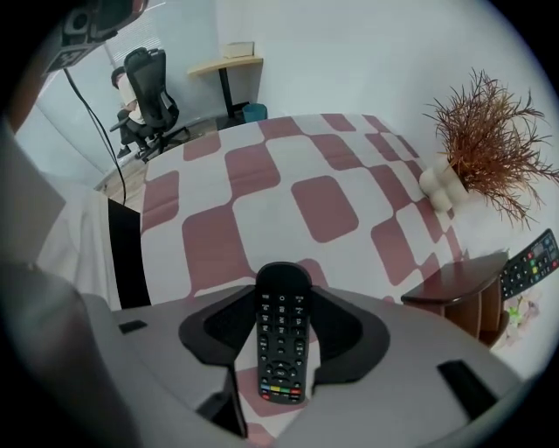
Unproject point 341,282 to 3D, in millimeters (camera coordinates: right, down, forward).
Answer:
(66, 66, 133)

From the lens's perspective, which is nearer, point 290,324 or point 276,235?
point 290,324

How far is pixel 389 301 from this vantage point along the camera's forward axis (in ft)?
0.412

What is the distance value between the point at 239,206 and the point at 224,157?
90 mm

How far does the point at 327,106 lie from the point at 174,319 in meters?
0.738

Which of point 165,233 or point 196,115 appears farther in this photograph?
point 196,115

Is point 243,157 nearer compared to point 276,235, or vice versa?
point 276,235

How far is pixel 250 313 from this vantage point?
0.087 meters

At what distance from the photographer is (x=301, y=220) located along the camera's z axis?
153 millimetres

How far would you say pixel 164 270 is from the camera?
0.121m

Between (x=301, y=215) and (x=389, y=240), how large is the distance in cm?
13.0

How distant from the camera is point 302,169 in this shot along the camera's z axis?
0.585 feet

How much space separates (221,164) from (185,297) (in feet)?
0.580

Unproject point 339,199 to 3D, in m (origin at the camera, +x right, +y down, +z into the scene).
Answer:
(0.077, -0.032, 0.167)

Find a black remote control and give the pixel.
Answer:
[281, 350]

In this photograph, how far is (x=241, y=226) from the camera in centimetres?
14.6

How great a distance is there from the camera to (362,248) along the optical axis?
5.78 inches

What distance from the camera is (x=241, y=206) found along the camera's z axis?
0.154 meters
